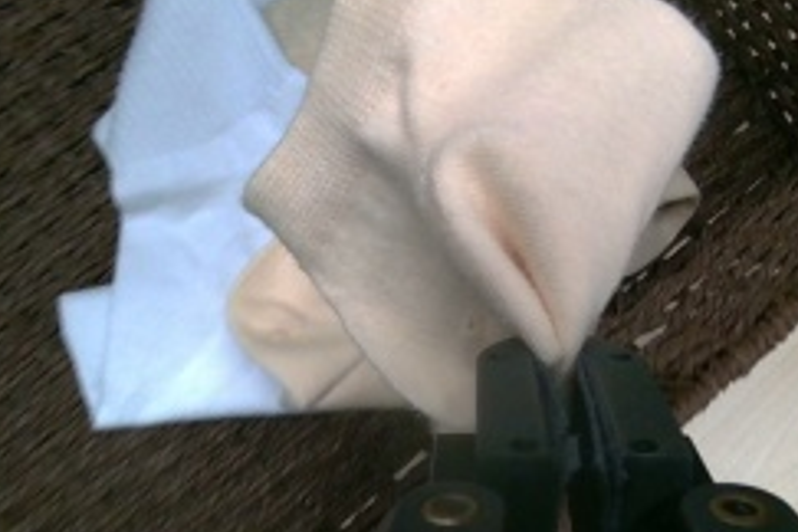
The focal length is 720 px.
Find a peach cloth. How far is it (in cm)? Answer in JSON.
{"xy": [497, 172], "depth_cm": 10.6}
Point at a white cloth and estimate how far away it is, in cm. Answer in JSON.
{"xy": [185, 188], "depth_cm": 24.4}
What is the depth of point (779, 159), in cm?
32.0
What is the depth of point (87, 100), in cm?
24.9
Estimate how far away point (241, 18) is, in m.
0.235
